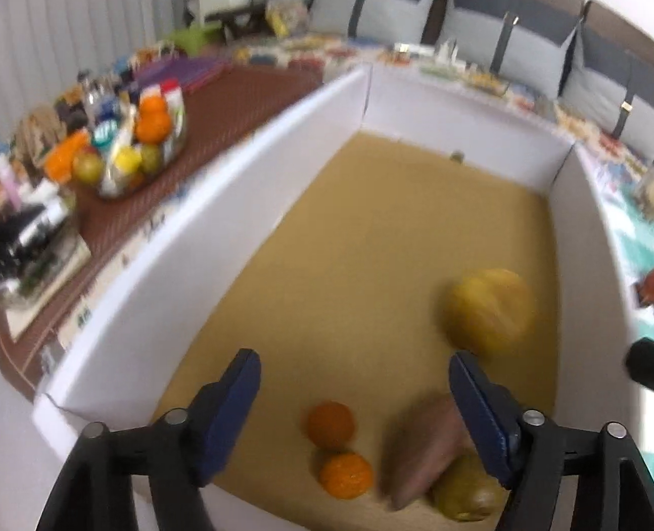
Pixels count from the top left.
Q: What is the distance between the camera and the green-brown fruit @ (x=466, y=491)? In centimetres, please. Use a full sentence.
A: Measured from the camera, the green-brown fruit @ (x=466, y=491) is 13.2 cm away.
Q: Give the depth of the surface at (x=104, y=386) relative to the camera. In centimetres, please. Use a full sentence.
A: The surface at (x=104, y=386) has a depth from the camera of 13.6 cm.
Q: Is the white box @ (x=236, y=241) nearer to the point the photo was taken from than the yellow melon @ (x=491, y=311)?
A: No.
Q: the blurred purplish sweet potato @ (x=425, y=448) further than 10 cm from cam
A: Yes.
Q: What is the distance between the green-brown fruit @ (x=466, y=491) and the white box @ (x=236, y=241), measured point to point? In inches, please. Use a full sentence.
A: The green-brown fruit @ (x=466, y=491) and the white box @ (x=236, y=241) sit about 9.3 in from each other.
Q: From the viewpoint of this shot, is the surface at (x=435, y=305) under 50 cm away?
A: Yes.
